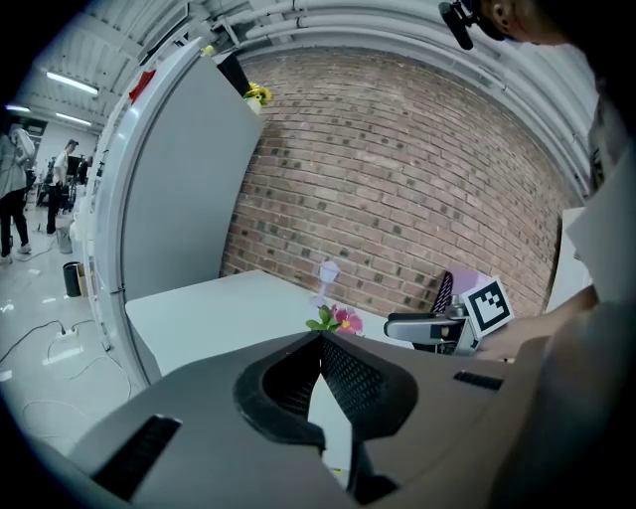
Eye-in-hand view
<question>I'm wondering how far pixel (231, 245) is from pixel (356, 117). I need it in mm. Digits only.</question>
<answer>988</answer>
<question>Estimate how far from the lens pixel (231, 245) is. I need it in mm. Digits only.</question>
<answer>793</answer>
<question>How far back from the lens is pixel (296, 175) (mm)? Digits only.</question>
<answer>700</answer>
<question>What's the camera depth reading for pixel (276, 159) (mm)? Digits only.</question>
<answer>714</answer>
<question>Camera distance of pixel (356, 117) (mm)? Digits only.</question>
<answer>619</answer>
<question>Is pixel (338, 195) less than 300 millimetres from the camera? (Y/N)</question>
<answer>N.</answer>
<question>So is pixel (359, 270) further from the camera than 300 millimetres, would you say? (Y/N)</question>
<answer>Y.</answer>
